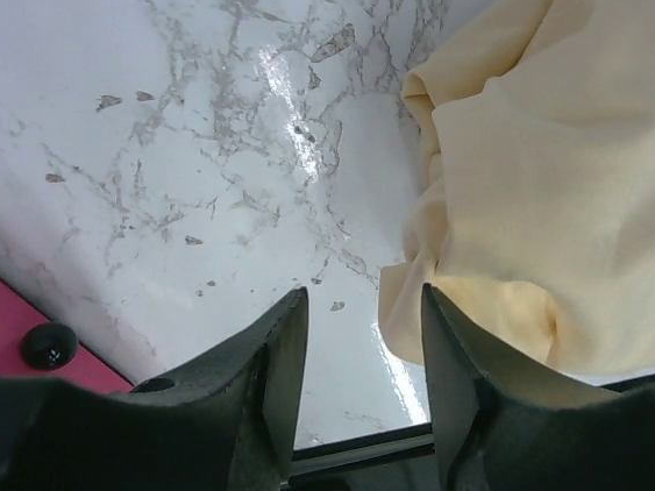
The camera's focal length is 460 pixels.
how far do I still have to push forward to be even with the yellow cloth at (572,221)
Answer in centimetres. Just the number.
0.9

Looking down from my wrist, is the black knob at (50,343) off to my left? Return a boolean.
True

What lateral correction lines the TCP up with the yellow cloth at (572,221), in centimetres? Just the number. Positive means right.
6.2

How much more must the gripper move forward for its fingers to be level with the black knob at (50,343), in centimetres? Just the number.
5.0

